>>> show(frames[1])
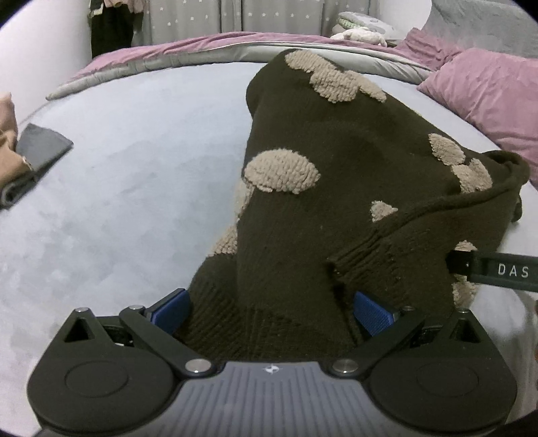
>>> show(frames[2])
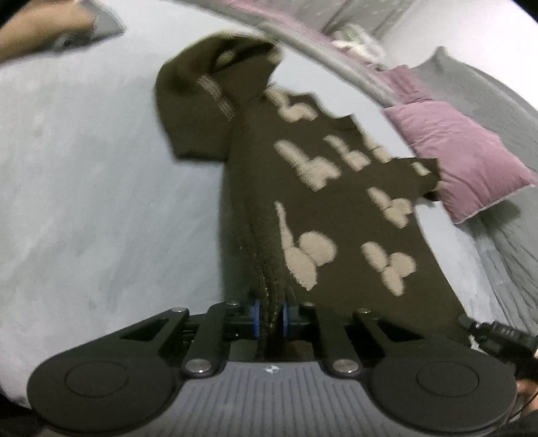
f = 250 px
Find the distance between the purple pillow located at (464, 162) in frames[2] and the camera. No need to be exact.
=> ~0.62m
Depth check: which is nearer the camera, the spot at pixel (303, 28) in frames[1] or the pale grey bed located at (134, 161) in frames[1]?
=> The pale grey bed located at (134, 161) in frames[1]
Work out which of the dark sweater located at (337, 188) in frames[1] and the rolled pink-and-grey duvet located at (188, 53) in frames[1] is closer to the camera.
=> The dark sweater
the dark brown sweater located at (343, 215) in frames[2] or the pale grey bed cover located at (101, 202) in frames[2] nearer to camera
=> The pale grey bed cover
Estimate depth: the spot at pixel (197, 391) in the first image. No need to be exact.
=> ~0.05m
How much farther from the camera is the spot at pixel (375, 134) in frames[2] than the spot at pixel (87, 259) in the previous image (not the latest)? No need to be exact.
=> 0.46m
